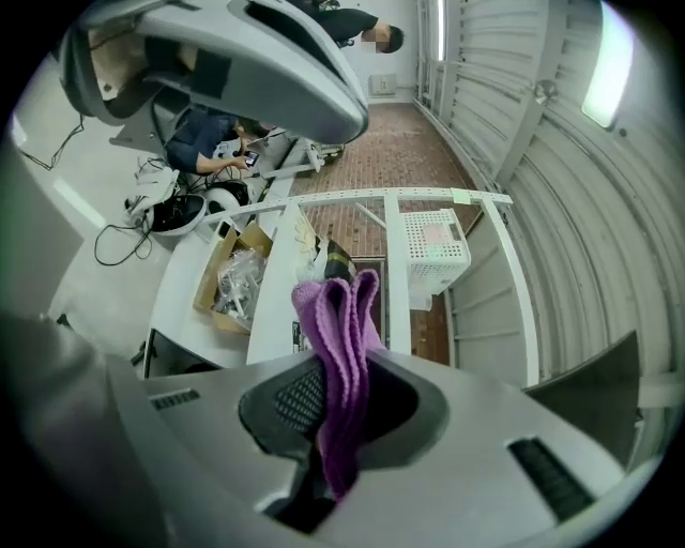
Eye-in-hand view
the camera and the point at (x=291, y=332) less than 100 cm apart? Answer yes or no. Yes
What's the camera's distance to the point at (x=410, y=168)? 161.9 cm
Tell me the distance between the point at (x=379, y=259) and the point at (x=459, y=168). 170.6 cm
